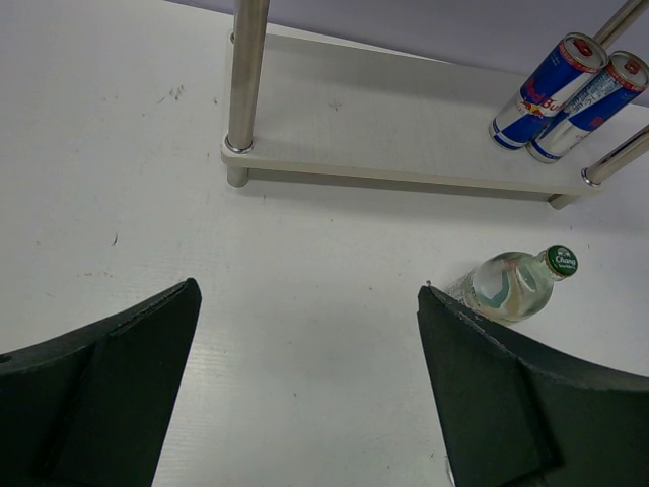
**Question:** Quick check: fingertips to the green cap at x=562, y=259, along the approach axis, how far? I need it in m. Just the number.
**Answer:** 0.114

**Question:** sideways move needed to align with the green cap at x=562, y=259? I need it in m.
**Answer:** 0.196 to the right

